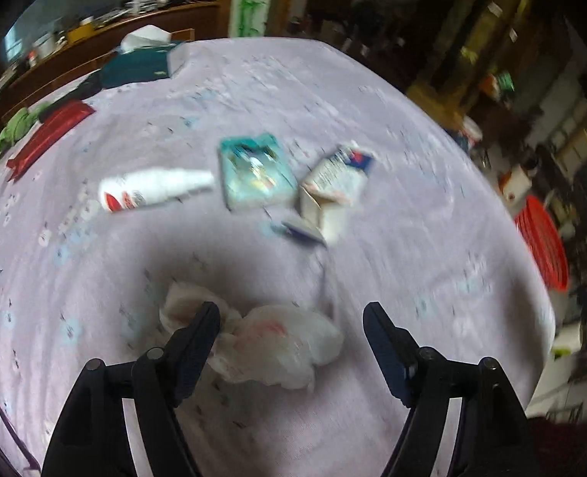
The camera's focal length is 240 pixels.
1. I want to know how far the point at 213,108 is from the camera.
25 cm
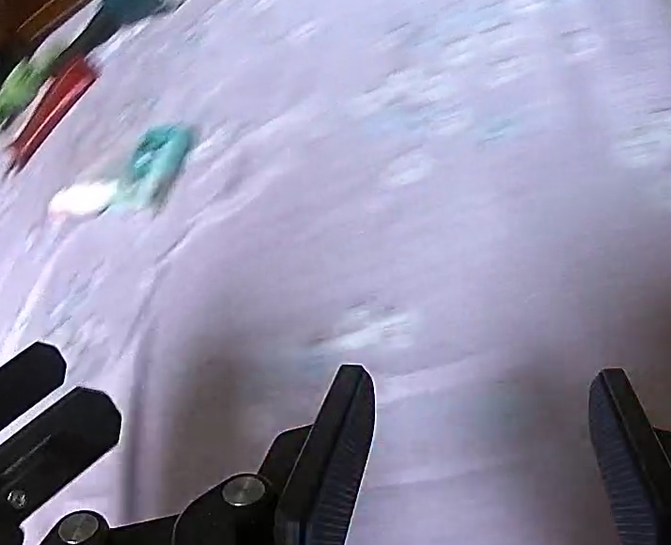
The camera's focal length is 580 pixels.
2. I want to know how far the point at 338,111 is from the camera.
37 cm
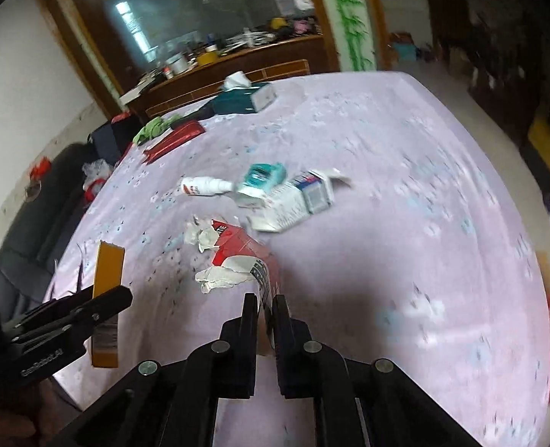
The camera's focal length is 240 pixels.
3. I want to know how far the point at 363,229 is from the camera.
25 cm
